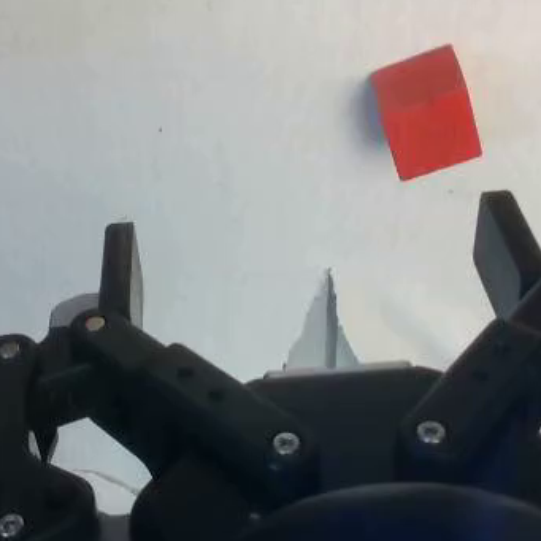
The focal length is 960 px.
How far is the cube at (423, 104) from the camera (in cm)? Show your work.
Physical size ≈ 6.7 cm
Edges: (409, 59), (444, 168)
Size in the image = √((444 − 409)² + (168 − 59)²) = 114 px
Depth = focal length × physical size ÷ size in the image = 960 × 6.7 ÷ 114 = 56.4 cm
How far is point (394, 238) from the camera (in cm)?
67.5
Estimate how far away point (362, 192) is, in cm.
64.7
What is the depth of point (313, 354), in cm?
76.0
